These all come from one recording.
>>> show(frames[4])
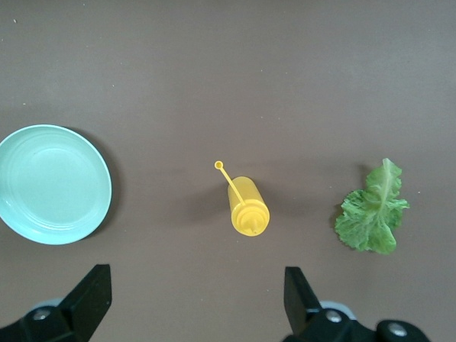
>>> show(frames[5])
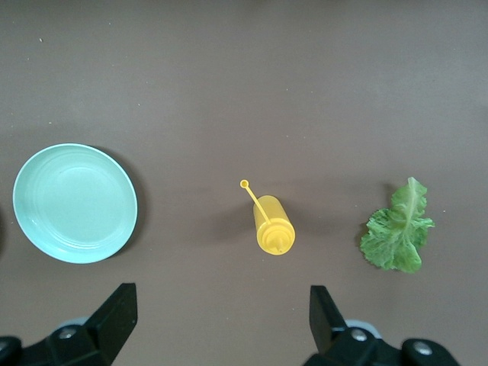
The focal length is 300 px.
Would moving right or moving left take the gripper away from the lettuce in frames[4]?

left

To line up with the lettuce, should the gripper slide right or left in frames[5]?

right

